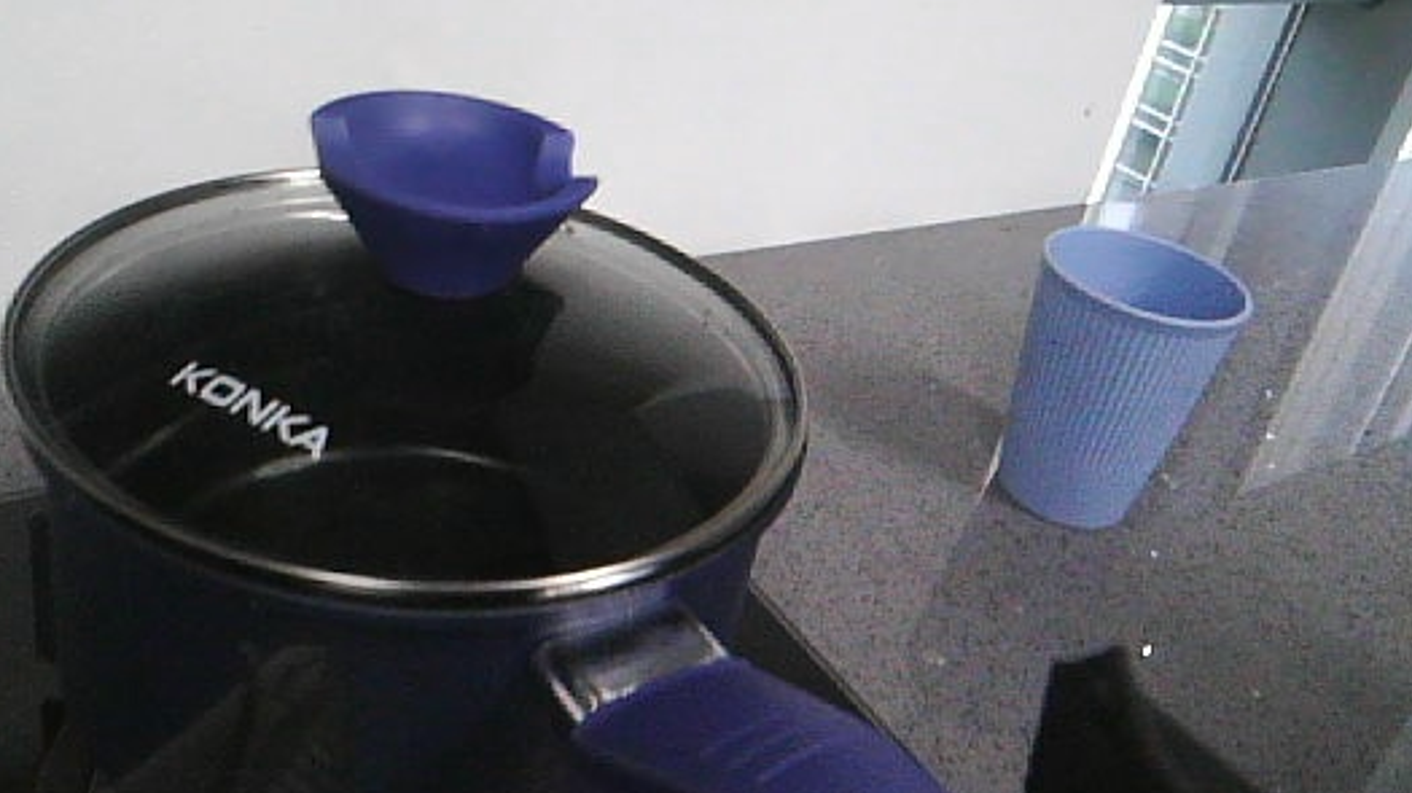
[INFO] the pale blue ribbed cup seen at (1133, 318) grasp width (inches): 2.6
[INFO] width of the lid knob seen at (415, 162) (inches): 1.8
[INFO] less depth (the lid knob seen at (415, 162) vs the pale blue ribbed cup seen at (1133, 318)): lid knob
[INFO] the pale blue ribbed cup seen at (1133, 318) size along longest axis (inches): 4.8
